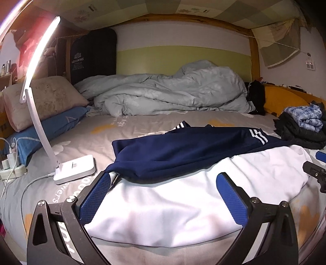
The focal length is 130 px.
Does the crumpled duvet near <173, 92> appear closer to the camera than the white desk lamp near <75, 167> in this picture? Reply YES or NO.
NO
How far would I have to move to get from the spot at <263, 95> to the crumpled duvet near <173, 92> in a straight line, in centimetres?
78.7 cm
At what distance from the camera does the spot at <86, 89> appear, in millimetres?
771 mm
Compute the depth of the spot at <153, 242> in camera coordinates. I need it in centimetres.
12.1 cm
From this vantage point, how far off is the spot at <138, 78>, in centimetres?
82.5 cm
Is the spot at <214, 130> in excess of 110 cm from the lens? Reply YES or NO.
NO
